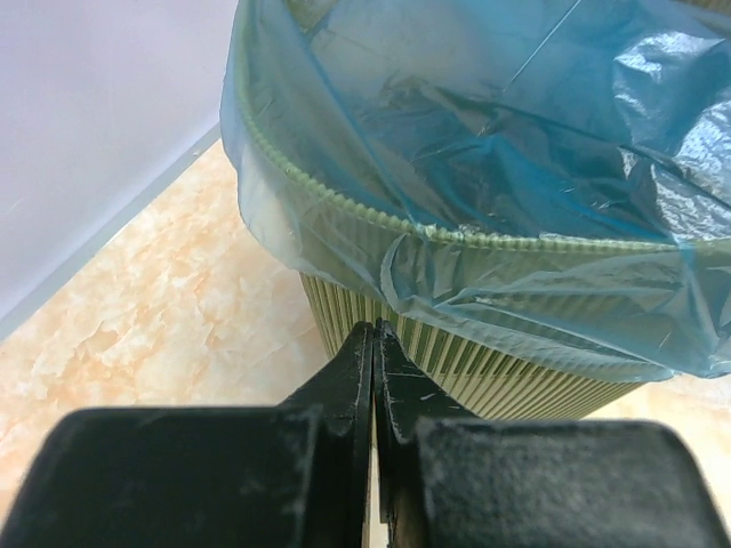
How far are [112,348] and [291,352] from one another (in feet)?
0.549

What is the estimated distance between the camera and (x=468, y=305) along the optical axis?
0.420ft

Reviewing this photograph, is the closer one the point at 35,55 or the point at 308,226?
the point at 308,226

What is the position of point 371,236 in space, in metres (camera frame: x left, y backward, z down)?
(0.000, -0.113, -0.010)

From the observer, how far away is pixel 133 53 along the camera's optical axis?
1.552ft

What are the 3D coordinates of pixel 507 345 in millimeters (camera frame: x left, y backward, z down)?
(-45, -147, 23)

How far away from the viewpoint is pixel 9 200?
1.351 ft

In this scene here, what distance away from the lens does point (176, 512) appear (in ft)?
0.098

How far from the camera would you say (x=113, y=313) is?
43.2 centimetres

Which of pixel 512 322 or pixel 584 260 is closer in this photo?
pixel 584 260

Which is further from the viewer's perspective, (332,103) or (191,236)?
(191,236)

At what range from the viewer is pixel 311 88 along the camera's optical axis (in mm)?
145

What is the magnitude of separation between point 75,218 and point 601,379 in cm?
52.4

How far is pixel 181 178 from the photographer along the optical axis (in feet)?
1.780

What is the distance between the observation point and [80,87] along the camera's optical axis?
0.435 metres

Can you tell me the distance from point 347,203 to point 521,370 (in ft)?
0.392

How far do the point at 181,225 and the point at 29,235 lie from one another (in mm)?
142

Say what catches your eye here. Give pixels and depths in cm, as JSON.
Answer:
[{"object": "ribbed bin wall", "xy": [480, 371], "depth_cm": 19.0}]
